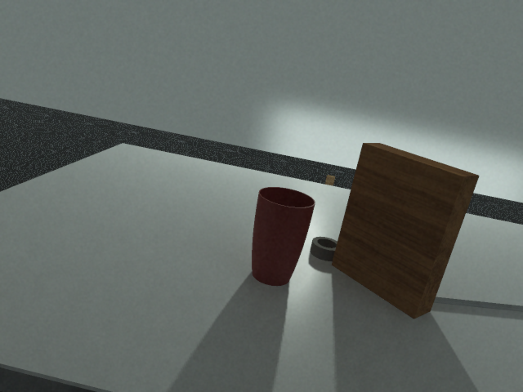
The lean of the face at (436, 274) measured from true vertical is 0°.
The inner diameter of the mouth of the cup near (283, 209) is 7 cm.
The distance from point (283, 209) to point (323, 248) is 17 cm.
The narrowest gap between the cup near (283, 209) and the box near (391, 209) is 7 cm.
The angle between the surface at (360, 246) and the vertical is 0°.
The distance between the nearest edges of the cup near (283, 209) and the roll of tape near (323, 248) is 8 cm.
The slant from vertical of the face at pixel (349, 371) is 90°.
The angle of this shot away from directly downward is 71°.
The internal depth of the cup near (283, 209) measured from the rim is 11 cm.
